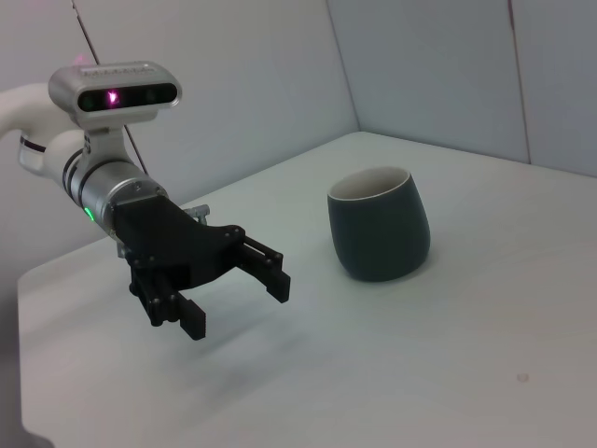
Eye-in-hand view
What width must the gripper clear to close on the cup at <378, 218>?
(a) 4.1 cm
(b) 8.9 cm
(b) 8.9 cm
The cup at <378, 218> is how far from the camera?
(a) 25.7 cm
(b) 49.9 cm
(b) 49.9 cm
